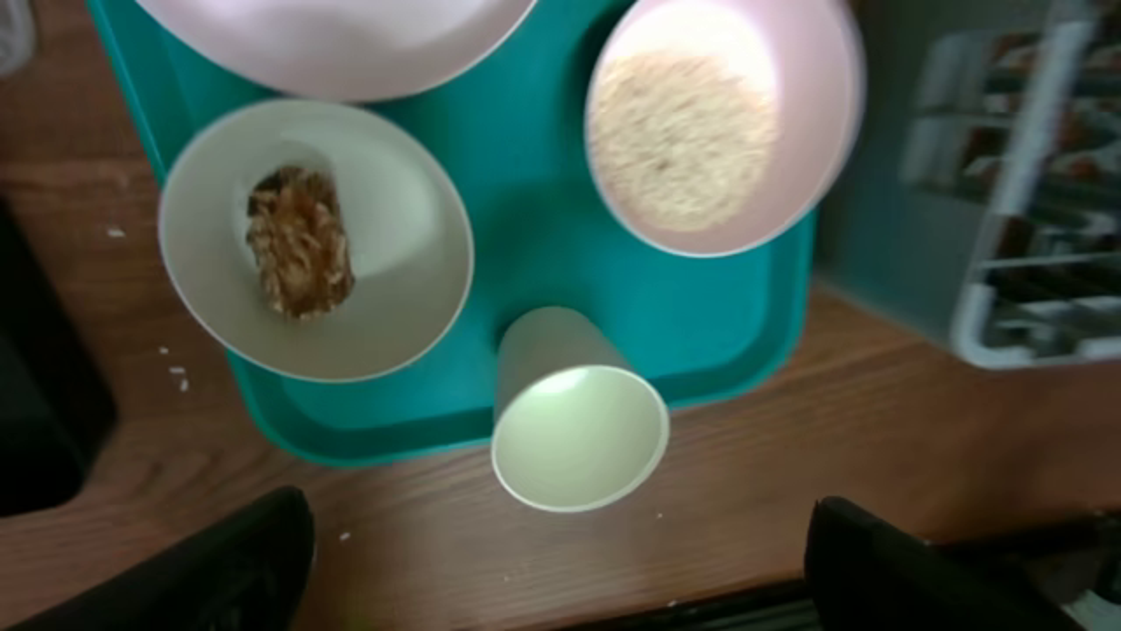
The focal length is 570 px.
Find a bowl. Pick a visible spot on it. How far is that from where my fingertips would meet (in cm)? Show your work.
Where the fingertips would meet: at (555, 518), depth ~ 9.5 cm
Bowl: at (407, 226), depth ~ 26.5 cm
Forward = object depth - fingertip depth = 26.5 - 9.5 = 17.0 cm
Right of the fingertips ~ -7.1 cm
Down from the fingertips ~ -7.6 cm
Total distance = sqrt(forward**2 + right**2 + down**2) = sqrt(17.0**2 + (-7.1)**2 + (-7.6)**2) = 19.9 cm
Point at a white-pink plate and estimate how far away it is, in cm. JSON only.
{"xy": [324, 49], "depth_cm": 23.4}
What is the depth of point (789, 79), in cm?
25.7
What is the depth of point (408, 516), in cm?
36.0
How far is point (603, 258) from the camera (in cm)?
30.5
